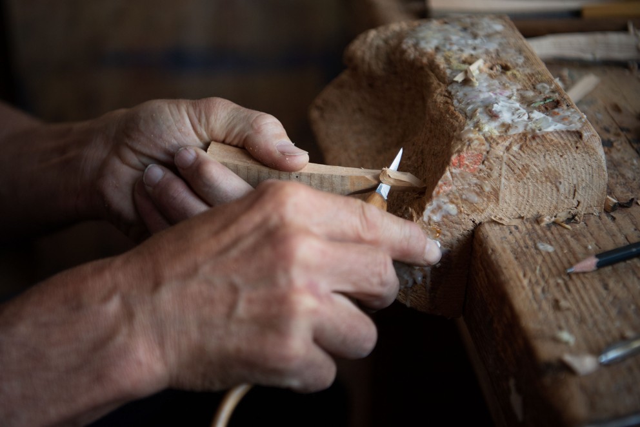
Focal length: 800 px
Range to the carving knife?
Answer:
42.9 cm
